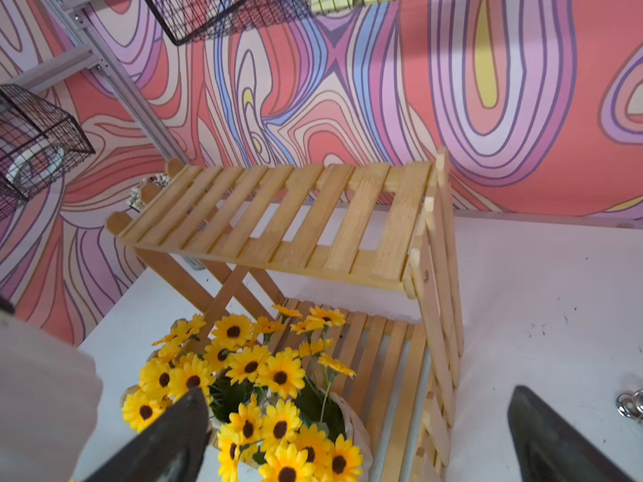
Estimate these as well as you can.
Should the end effector go left or right so it's aligned with the metal clip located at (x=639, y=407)?
(1) left
(2) right
2
How far is the metal clip in front of your fingers, counting only the direction they point?
(1) 582 mm
(2) 295 mm
(3) 149 mm
3
